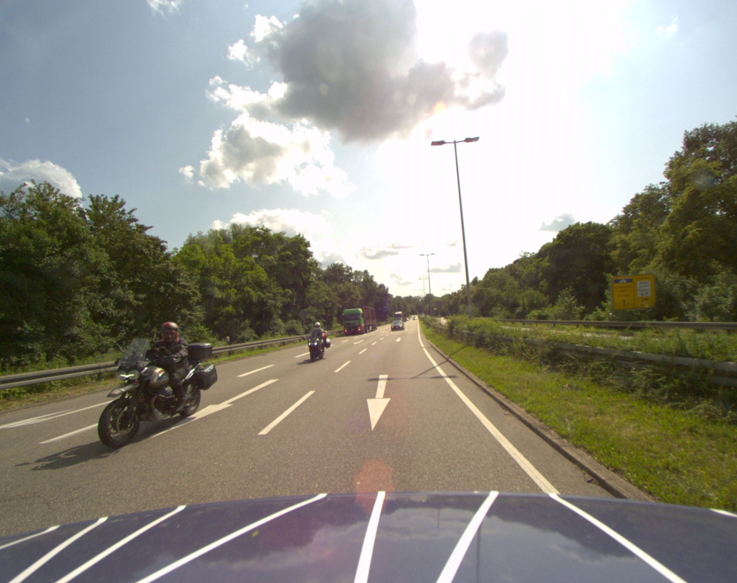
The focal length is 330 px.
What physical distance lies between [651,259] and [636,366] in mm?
36951

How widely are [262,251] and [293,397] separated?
35040 mm

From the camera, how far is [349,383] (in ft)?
29.9

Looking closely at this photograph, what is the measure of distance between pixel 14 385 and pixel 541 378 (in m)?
12.7

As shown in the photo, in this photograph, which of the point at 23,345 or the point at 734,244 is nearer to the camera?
the point at 23,345

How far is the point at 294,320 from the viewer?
37.6 metres

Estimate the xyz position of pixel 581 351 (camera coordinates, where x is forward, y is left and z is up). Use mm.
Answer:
(6483, -4313, -1223)

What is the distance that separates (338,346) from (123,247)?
1372 centimetres

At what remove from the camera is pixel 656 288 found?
22.9 meters

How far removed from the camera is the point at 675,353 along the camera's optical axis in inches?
176

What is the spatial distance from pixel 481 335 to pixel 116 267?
1774cm

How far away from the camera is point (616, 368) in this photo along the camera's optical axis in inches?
219

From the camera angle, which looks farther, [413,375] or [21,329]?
[21,329]

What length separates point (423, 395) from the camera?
719 cm

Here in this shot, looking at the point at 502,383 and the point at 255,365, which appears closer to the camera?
the point at 502,383

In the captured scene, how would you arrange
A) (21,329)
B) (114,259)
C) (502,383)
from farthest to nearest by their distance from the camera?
(114,259), (21,329), (502,383)

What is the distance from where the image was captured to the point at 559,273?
2280 inches

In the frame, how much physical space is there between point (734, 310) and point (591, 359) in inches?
699

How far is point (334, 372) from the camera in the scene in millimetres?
11215

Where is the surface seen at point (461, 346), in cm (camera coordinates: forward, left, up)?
(1528, -437, -262)

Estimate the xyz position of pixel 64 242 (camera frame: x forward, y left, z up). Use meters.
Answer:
(13.64, 11.73, 1.81)

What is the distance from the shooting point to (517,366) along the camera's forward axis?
28.8 feet

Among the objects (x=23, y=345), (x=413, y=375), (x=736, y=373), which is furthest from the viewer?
(x=23, y=345)
